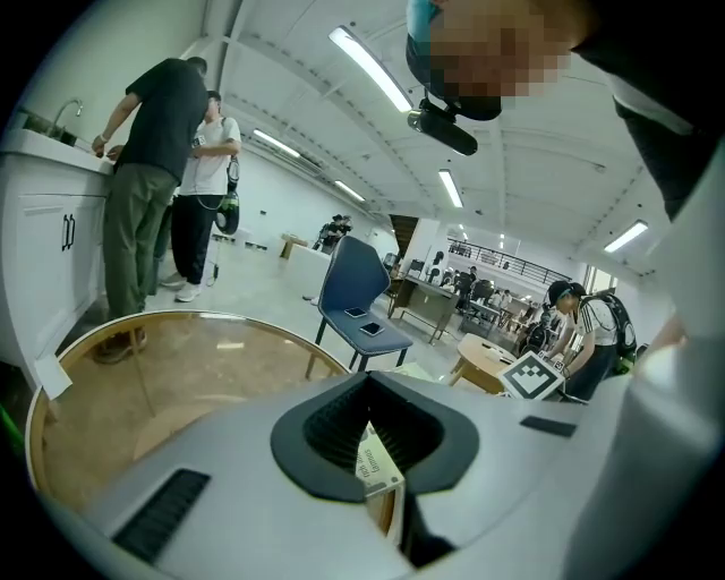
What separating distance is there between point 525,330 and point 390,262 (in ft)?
12.124

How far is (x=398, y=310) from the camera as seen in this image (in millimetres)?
3248

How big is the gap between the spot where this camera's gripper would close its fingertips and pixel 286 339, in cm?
42.8

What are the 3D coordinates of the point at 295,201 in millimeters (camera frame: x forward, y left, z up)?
(4366, 2155, 2572)

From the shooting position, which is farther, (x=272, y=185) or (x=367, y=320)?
(x=272, y=185)

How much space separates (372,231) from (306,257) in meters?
2.985

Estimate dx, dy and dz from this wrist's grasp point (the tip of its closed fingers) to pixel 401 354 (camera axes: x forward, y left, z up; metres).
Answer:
(0.764, -0.157, -0.284)

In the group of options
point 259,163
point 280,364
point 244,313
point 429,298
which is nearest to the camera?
point 280,364

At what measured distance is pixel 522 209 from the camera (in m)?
2.594

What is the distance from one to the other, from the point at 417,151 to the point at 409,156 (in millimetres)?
279

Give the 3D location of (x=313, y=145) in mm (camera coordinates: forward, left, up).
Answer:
(3121, 1303, 3315)

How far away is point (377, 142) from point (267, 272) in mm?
2912

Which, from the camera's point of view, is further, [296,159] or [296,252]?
[296,159]

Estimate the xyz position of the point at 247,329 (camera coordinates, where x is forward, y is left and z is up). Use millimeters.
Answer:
(416, 344, -108)

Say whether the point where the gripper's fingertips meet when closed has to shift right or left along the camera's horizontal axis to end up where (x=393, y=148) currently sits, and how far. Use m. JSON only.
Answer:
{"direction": "right", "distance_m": 0.422}

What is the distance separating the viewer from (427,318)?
2574 mm

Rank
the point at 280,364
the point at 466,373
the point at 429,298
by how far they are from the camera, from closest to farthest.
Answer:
the point at 280,364
the point at 466,373
the point at 429,298

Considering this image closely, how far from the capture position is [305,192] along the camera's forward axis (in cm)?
441.0

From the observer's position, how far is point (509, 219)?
322.0cm

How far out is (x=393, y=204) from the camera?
4774 mm

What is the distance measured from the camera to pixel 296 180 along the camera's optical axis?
4.148 metres

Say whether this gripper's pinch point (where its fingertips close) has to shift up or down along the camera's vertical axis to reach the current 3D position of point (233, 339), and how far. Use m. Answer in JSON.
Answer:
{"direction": "down", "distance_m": 0.075}

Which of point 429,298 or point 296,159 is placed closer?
point 429,298

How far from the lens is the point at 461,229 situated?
4319 millimetres

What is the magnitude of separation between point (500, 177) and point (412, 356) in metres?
2.894

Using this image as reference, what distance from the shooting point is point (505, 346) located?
3399mm

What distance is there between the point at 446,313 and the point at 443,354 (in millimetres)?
584
